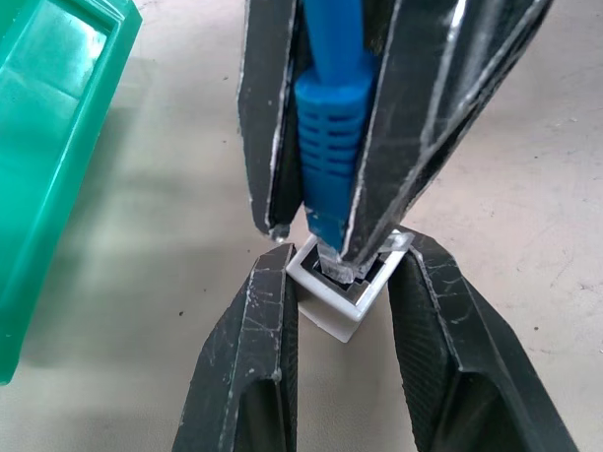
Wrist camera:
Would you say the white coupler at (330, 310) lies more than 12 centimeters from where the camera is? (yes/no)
No
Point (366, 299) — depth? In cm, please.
7.8
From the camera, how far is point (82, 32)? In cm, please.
12.6
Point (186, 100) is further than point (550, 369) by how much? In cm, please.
5.8
